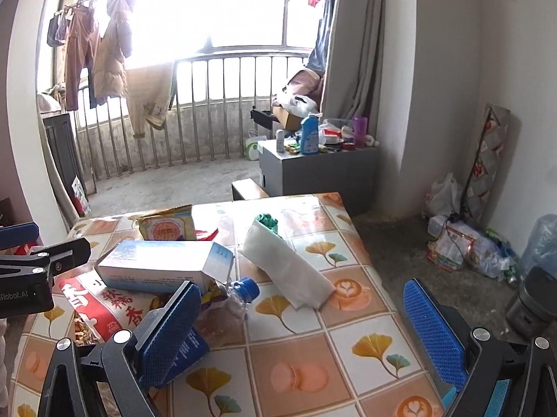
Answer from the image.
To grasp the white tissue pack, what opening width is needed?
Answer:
51 millimetres.
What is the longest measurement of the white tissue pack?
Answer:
145 millimetres.
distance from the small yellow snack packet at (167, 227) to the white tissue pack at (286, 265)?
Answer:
185 millimetres.
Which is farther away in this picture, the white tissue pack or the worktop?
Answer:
The white tissue pack.
